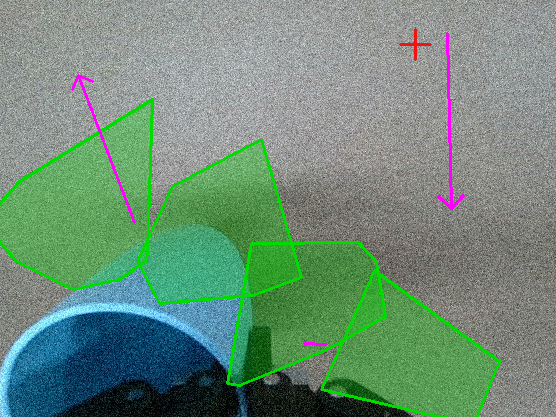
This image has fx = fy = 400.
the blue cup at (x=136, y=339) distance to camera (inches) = 7.1
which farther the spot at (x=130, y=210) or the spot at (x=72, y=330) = spot at (x=130, y=210)
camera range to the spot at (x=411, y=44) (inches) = 10.9
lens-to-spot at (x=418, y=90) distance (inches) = 11.1
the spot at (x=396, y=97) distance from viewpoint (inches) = 11.1
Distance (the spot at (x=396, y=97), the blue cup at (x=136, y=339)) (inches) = 9.0
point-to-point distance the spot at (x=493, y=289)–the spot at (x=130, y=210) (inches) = 11.4
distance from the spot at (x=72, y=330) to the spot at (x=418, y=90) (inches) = 10.2
